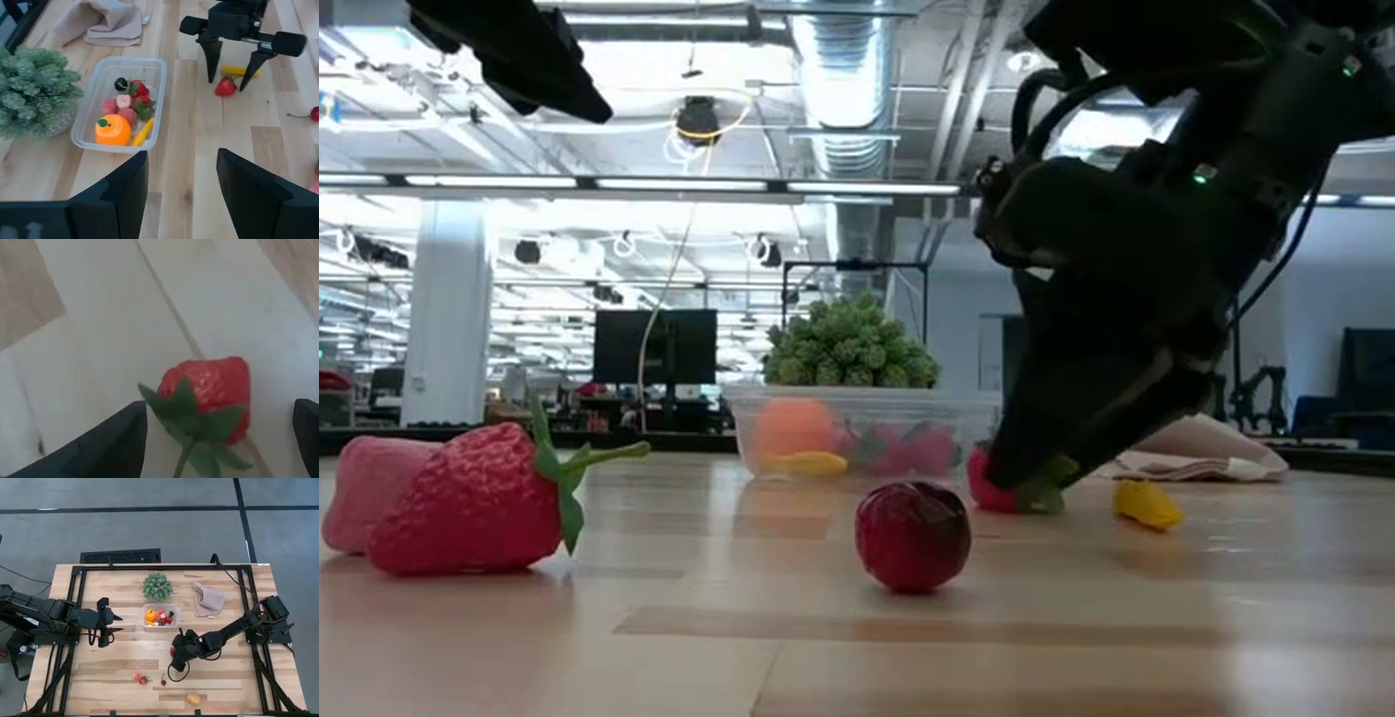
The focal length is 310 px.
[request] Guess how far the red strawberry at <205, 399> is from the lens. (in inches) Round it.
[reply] around 4 inches
